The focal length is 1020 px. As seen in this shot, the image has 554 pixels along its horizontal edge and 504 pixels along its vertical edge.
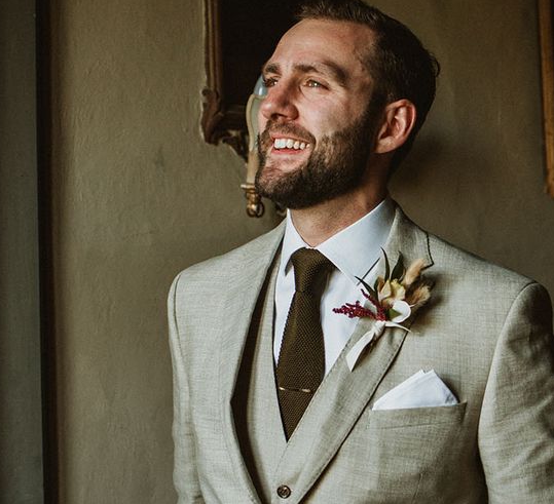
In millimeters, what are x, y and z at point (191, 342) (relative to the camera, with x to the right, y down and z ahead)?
(-162, 172, 1952)

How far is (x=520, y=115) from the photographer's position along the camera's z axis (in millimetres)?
2935

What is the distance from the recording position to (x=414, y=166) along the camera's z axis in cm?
271

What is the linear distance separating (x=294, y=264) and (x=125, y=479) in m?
0.72

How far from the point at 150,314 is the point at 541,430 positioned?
0.99 metres

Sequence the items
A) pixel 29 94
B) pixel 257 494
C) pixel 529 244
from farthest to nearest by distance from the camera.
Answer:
pixel 529 244 > pixel 29 94 > pixel 257 494

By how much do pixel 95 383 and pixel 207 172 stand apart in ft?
1.81

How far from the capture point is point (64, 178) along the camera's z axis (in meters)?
2.23

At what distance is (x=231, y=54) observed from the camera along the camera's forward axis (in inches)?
95.2

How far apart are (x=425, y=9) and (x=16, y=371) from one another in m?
1.47

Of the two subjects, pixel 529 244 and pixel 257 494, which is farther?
pixel 529 244

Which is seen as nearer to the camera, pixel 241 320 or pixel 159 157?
pixel 241 320

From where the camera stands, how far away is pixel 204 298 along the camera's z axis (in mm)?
1978

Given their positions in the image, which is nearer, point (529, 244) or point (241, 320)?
point (241, 320)

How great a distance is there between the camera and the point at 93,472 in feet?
7.28

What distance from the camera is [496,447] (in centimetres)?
165

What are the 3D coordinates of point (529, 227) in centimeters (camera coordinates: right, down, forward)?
(73, -7, 293)

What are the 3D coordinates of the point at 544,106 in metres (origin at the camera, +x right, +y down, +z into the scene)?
(0.78, -0.43, 2.95)

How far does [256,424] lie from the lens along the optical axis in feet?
5.79

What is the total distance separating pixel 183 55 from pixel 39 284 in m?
0.64

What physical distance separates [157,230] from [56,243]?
236mm

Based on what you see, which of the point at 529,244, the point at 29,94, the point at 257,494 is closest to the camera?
the point at 257,494

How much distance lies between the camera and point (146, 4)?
2353 millimetres
